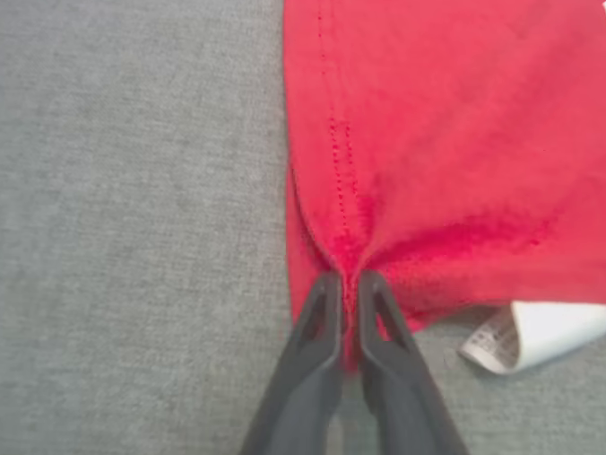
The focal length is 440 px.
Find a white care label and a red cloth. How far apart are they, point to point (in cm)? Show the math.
White care label: at (537, 332), depth ≈ 10.1 cm
Red cloth: at (358, 234), depth ≈ 10.9 cm
Difference across the image ≈ 4.7 cm
Depth difference = 10.9 - 10.1 = 0.8 cm
Distance = √(difference across the image² + depth difference²) = √(4.7² + 0.8²) = 4.8 cm
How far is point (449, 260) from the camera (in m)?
0.109
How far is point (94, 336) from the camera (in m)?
0.094
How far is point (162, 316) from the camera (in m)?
0.098
